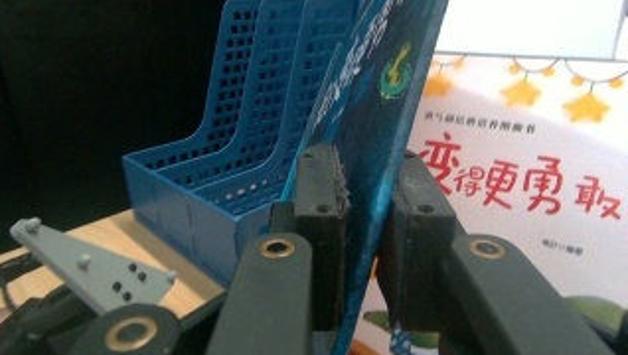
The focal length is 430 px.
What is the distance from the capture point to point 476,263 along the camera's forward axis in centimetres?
6.9

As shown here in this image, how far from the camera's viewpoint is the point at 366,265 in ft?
0.274

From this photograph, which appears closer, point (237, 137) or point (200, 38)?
point (237, 137)

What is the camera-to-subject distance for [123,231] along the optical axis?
1.796ft

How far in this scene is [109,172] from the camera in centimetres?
126.4

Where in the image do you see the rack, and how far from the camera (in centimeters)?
(247, 146), 57.2 centimeters

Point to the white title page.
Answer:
[571, 194]

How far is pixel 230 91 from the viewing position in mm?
622

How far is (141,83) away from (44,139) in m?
0.300

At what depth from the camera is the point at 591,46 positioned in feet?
4.747

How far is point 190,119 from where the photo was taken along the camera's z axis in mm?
1414

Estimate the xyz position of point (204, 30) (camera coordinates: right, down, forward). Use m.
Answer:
(-0.354, -0.477, 1.368)

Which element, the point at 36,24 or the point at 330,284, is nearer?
the point at 330,284

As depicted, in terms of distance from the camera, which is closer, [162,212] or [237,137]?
[162,212]

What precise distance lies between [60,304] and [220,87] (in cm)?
45.1

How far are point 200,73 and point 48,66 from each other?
0.437 meters

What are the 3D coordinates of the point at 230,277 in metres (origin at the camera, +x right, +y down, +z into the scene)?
(-0.080, 0.094, 0.414)

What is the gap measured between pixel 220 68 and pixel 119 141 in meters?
0.787

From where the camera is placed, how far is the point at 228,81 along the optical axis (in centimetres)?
61.8
